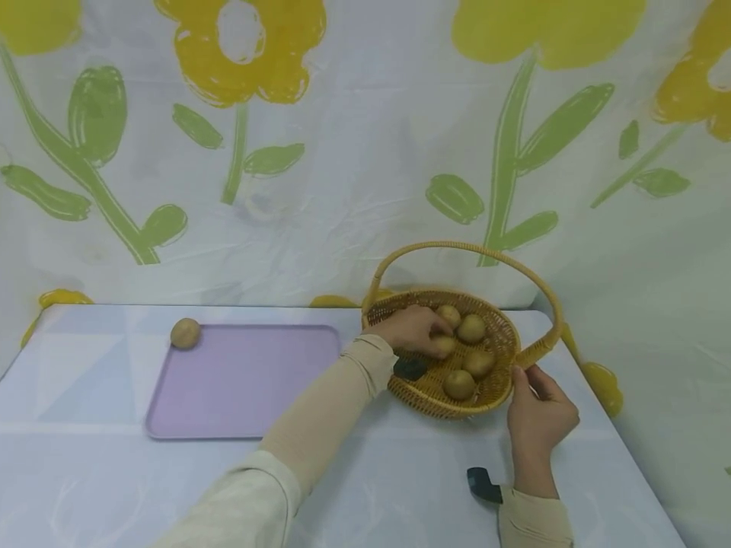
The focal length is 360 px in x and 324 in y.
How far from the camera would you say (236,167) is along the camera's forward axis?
0.493 metres

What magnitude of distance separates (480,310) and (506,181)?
0.252 meters

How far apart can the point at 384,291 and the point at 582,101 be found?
431 millimetres

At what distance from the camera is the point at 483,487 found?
50.4 cm

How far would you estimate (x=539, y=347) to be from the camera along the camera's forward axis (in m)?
0.523

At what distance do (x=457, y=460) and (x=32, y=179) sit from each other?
753 mm

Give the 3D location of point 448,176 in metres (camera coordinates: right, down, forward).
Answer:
(0.122, -0.161, 0.550)

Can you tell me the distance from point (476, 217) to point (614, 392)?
1.299 feet

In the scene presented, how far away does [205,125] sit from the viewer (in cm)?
44.2

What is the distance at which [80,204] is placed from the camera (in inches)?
19.27

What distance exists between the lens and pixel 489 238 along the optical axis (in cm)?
64.1

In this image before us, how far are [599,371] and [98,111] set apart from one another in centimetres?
88.0

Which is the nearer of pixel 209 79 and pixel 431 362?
pixel 209 79

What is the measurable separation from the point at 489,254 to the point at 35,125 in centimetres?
58.4

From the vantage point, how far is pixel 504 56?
44.4cm

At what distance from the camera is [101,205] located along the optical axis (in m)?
0.498

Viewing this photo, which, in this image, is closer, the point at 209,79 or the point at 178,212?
the point at 209,79

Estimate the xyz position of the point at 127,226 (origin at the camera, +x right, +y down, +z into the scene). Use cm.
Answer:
(-37.9, -8.5, 52.8)

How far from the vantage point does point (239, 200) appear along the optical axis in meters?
0.534

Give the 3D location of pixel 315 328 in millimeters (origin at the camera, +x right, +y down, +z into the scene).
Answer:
(-99, 117, 689)

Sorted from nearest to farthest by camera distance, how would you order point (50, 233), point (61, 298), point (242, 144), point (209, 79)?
point (209, 79)
point (242, 144)
point (50, 233)
point (61, 298)

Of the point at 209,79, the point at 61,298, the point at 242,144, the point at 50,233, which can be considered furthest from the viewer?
the point at 61,298
